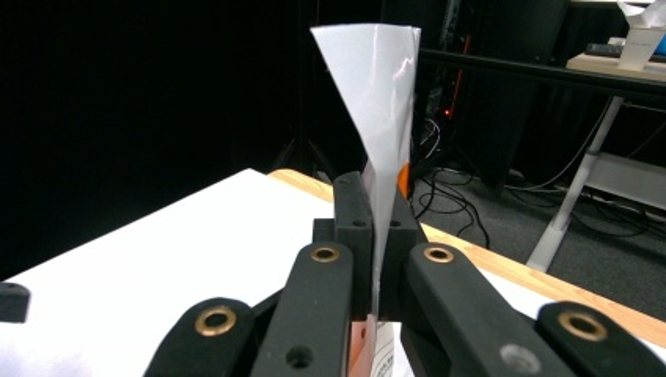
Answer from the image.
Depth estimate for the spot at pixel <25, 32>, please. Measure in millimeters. 669 mm.
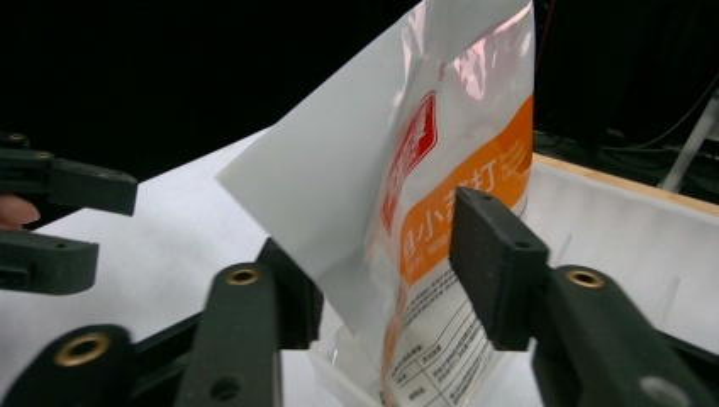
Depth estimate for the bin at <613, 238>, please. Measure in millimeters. 181 mm.
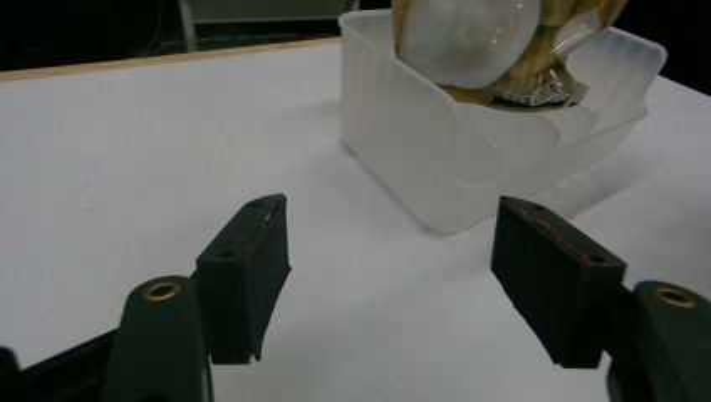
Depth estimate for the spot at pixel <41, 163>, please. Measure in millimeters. 238 mm.
